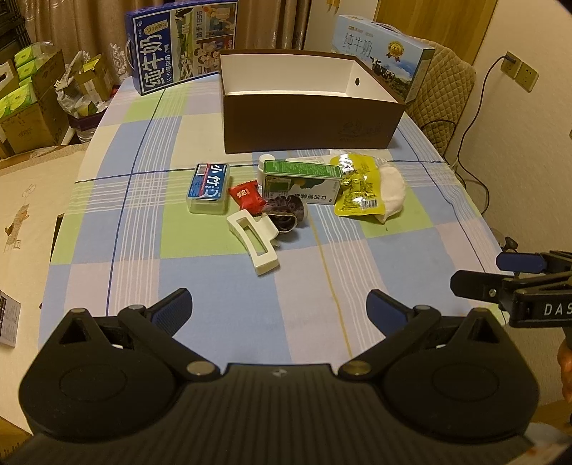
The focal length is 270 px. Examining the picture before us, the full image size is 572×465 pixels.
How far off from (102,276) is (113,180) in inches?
7.37

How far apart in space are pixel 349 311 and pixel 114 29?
5.999 ft

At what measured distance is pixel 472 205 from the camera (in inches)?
18.51

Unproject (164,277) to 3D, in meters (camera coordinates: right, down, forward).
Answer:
(-0.149, 0.064, 0.316)

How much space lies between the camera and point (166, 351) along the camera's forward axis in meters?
0.07

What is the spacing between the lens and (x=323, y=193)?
15.76 inches

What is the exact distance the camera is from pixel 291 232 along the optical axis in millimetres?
380

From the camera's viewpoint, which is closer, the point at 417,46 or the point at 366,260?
the point at 366,260

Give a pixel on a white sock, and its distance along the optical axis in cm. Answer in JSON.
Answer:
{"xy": [391, 190], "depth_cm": 40.1}

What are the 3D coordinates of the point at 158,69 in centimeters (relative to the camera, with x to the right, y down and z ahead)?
(-30.5, -39.5, 53.3)

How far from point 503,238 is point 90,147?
114.1cm

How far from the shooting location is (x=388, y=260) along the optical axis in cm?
37.0

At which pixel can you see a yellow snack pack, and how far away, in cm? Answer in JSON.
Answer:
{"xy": [358, 190], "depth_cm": 40.7}

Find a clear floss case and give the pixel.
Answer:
[208,188]

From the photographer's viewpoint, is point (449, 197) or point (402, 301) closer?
point (402, 301)

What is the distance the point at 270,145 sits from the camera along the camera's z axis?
0.47 meters

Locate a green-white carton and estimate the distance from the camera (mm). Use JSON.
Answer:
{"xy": [302, 181], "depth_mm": 380}

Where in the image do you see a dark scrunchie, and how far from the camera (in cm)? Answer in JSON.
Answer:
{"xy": [286, 213], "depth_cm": 33.8}

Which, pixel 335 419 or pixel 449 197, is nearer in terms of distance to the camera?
pixel 335 419

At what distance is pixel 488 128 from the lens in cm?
75.5

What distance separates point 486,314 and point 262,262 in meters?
0.27

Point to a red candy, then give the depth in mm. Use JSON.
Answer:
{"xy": [245, 195], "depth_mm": 383}

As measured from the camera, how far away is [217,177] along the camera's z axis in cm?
38.7
